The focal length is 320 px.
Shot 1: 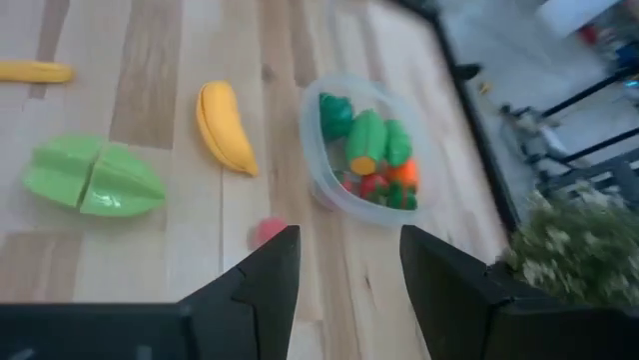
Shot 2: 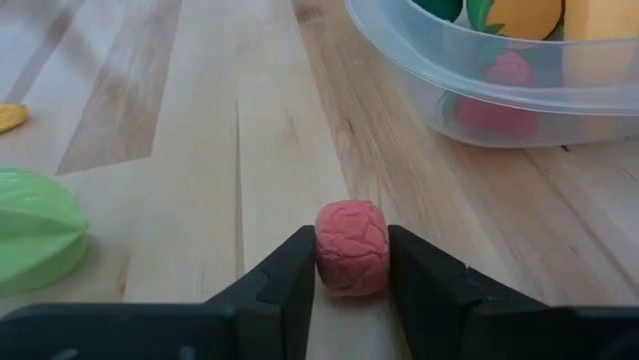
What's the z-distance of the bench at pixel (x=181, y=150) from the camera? The depth is 0.157 m.
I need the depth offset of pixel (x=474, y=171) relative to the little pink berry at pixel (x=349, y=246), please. I'd say 0.041 m.
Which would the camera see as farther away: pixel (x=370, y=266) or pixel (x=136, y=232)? Looks like pixel (x=136, y=232).
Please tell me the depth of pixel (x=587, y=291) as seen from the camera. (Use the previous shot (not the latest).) It's 0.248 m away.
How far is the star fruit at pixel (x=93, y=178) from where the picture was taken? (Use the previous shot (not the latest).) It's about 0.200 m away.
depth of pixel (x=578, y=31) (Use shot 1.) 4.229 m, roughly.
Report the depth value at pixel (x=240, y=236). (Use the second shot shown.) 0.125 m.
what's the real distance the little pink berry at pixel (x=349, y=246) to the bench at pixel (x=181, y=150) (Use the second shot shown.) Close to 0.105 m.
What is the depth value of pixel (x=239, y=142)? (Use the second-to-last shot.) Roughly 0.282 m from the viewpoint.
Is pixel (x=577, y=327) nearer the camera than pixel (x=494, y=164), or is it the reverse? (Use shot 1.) The closer one is pixel (x=577, y=327).
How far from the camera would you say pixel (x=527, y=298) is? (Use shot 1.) About 0.060 m from the camera.
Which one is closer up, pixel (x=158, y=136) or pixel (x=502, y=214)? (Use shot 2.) The nearer one is pixel (x=502, y=214).
